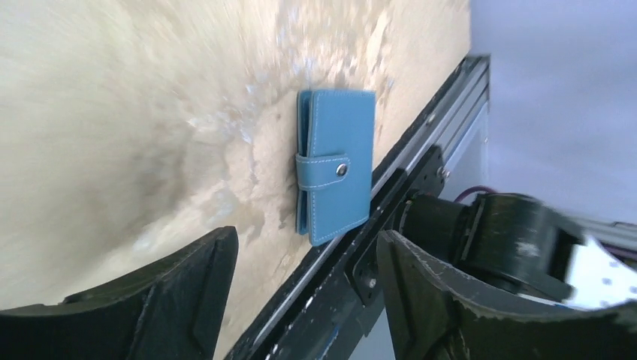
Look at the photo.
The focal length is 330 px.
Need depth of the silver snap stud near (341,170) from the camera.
About 0.228 m.

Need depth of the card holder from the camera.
About 0.216 m.

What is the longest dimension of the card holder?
Best guess, 0.105 m.

